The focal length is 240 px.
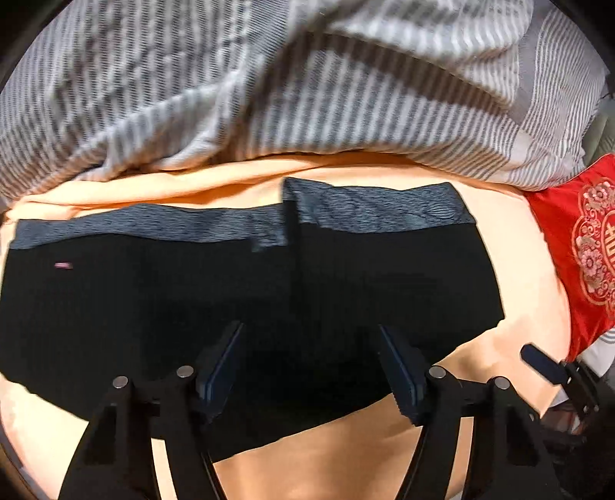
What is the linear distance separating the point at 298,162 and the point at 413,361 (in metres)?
0.214

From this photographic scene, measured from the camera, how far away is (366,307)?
18.4 cm

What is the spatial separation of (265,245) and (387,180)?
16.2 centimetres

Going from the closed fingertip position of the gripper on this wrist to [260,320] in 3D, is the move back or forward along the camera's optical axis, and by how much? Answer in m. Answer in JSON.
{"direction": "forward", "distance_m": 0.043}

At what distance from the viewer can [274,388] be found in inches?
6.22

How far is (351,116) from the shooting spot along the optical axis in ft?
0.639

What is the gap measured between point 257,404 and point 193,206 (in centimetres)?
18.7

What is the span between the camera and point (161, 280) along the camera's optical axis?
0.163m

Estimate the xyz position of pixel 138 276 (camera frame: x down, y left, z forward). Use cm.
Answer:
(1.2, 13.7, 15.5)

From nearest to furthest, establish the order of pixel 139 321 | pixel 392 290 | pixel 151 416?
1. pixel 151 416
2. pixel 139 321
3. pixel 392 290

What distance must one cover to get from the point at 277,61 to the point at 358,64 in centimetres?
7.1

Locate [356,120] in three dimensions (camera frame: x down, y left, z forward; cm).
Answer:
(-13.6, -4.5, 19.9)

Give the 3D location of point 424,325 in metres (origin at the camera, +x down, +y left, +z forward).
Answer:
(0.056, -0.099, 0.185)

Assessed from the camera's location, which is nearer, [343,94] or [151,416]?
[151,416]

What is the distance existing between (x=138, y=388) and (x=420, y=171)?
341 mm

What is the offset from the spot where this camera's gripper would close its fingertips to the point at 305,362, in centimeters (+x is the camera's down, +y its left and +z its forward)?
(4.0, 0.3, 3.6)

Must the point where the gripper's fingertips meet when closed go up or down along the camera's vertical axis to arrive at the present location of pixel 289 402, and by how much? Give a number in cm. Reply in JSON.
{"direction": "down", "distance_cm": 7.2}

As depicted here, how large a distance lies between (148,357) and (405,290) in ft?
0.707

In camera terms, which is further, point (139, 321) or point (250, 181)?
point (250, 181)

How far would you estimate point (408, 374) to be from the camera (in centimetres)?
8.0

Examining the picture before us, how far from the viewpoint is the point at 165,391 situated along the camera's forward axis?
0.208 feet

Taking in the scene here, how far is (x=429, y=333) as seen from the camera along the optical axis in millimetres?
184

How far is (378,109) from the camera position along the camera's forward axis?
0.190m

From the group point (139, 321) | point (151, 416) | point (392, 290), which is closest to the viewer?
point (151, 416)

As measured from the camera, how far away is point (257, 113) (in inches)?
7.33

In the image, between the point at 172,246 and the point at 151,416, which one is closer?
the point at 151,416

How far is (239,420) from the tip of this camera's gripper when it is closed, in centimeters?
10.0
